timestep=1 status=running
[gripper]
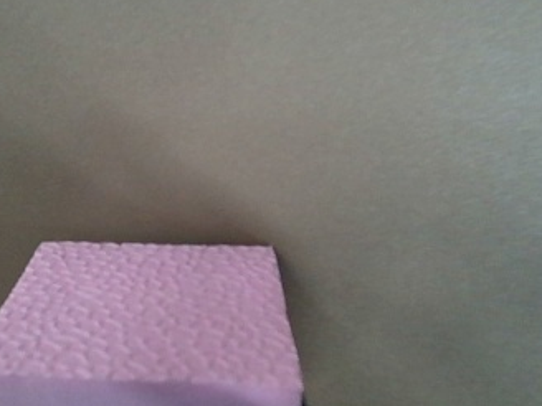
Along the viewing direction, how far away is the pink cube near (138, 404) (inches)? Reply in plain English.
Estimated at 4.4 inches.
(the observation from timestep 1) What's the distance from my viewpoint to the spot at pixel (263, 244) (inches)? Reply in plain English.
The depth is 6.5 inches.
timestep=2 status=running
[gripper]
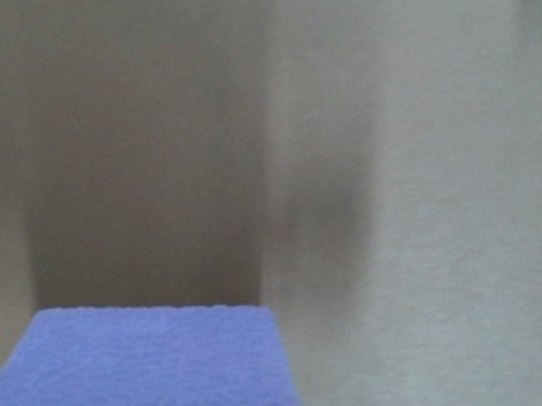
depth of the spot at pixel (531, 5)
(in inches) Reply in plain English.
Somewhere near 6.7 inches.
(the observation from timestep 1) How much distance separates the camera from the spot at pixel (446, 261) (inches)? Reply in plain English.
6.5 inches.
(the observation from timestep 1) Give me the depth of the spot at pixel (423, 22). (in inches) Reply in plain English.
The camera is 5.8 inches from the spot at pixel (423, 22).
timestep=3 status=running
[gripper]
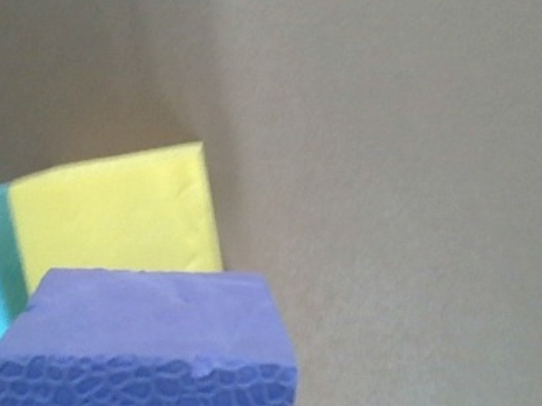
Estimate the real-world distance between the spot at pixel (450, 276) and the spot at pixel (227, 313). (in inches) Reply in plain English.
Roughly 5.7 inches in a straight line.
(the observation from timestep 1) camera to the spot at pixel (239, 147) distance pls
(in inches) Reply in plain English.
About 6.2 inches.
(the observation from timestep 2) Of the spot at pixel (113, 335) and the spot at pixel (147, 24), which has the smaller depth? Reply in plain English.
The spot at pixel (113, 335) is nearer.
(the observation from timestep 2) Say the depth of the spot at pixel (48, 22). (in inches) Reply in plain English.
Roughly 6.9 inches from the viewpoint.
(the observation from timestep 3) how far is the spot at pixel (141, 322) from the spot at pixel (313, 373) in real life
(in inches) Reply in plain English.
The distance is about 5.6 inches.
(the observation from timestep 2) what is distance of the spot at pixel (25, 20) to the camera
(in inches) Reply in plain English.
The spot at pixel (25, 20) sits about 6.9 inches away.
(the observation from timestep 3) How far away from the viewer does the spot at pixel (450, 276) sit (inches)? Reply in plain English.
About 10.3 inches.
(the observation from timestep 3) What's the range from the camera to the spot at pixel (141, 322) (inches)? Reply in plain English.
5.2 inches from the camera.
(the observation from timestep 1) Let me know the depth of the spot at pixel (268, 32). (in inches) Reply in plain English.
It's roughly 5.9 inches from the lens.
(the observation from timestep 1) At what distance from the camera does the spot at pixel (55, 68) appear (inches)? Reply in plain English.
Maybe 6.0 inches.
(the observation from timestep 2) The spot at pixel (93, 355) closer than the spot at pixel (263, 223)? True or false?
True.
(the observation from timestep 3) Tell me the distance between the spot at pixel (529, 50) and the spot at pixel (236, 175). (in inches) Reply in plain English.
Roughly 4.7 inches.
